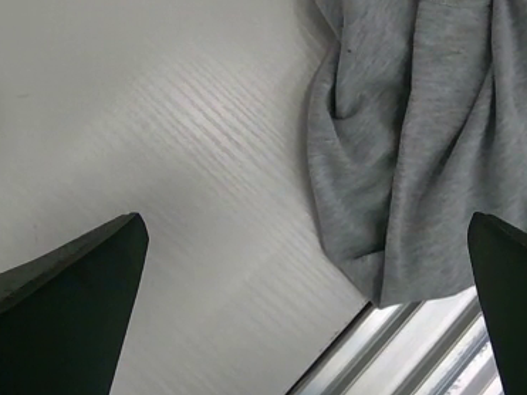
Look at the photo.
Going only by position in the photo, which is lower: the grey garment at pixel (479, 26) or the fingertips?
the fingertips
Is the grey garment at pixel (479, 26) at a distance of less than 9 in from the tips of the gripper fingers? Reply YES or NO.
YES
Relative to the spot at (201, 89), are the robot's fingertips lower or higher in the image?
lower
